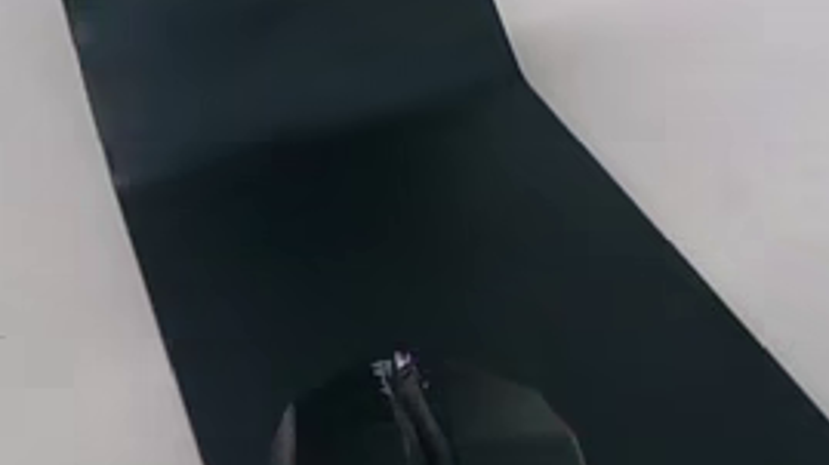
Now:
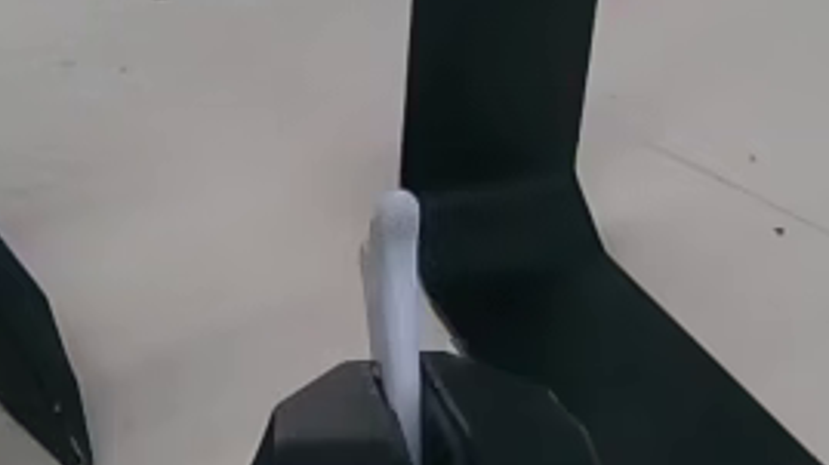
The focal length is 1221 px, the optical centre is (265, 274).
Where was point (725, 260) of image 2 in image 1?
[779, 77]
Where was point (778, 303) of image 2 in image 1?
out of view
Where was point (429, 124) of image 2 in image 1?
out of view
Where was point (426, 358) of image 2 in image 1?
on the gripper
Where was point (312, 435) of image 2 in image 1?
on the gripper
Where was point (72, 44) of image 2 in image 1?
out of view
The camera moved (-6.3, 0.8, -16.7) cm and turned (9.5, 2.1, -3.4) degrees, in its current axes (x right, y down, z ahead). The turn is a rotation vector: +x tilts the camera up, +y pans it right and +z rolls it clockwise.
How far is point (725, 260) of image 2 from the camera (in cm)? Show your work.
In image 1: (779, 77)
Lens distortion: small
With the camera's turn undone = (779, 77) rotated by (-9.5, -2.1, 3.4) degrees = (726, 311)
Parallax in y = 311 - 260 = 51 px
Pixels from centre = 311 - 274 = 37 px
Depth = (focal length * move down - pixels from centre * move ahead) / parallax = (1221 * 0.8 - 37 * (-16.7)) / 51 = (976.8 - (-617.9)) / 51 = 1594.7 / 51 = 31.3 cm
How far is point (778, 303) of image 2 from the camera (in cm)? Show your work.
In image 1: out of view, so can't triangulate
Depth by eye ~ 30.6 cm
